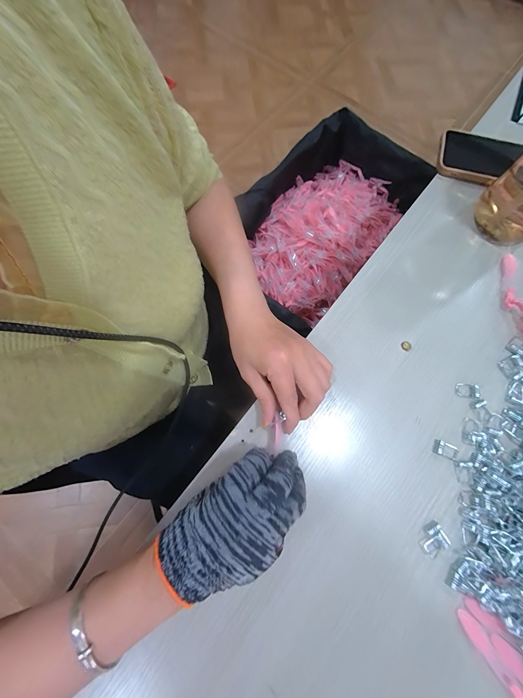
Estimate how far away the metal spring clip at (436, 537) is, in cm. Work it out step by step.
Opposite edges: (427, 523), (446, 549)
Real span ~ 3.1 cm
Span in pixels = sqrt((446 - 427)**2 + (549 - 523)**2) = 32 px
Focal length ~ 270 px
Depth = focal length * real span / span in pixels = 270 * 3.1 / 32 = 26.2 cm
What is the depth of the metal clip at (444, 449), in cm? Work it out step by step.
Opposite edges: (432, 444), (458, 455)
Real span ~ 2.9 cm
Span in pixels = sqrt((458 - 432)**2 + (455 - 444)**2) = 28 px
Depth = focal length * real span / span in pixels = 270 * 2.9 / 28 = 28.0 cm
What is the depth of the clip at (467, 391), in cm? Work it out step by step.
Opposite edges: (454, 389), (481, 393)
Real span ~ 2.9 cm
Span in pixels = sqrt((481 - 454)**2 + (393 - 389)**2) = 27 px
Depth = focal length * real span / span in pixels = 270 * 2.9 / 27 = 29.0 cm
